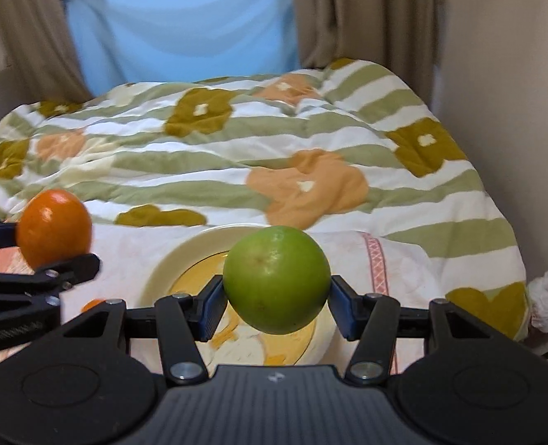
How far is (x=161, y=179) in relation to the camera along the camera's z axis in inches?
30.01

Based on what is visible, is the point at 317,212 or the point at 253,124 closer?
the point at 317,212

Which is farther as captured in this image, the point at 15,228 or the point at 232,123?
the point at 232,123

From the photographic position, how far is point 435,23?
0.933m

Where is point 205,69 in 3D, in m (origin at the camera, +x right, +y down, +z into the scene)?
(-0.328, -0.730, 1.317)

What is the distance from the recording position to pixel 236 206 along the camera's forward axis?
667 millimetres

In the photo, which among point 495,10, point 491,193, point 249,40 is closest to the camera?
point 495,10

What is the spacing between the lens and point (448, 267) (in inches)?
19.61

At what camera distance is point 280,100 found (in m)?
0.959

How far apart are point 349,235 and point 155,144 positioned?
697 mm

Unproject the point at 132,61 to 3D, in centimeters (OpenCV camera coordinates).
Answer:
(-72.0, -80.6, 128.4)

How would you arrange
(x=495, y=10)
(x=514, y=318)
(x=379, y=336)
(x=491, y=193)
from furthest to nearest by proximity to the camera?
(x=491, y=193), (x=495, y=10), (x=514, y=318), (x=379, y=336)

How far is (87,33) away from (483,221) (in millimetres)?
1804

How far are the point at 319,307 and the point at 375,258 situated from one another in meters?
0.227

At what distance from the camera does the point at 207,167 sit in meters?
0.769

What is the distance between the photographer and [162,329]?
7.7 cm

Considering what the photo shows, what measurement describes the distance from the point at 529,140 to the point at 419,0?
29.21 inches

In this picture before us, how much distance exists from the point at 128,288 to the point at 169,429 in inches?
13.12

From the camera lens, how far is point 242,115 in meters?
0.825

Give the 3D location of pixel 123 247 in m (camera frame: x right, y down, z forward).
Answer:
(-0.203, 0.035, 0.378)

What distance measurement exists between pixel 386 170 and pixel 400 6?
81.2 cm

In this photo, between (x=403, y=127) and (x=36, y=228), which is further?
(x=403, y=127)

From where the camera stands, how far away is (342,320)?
0.349ft
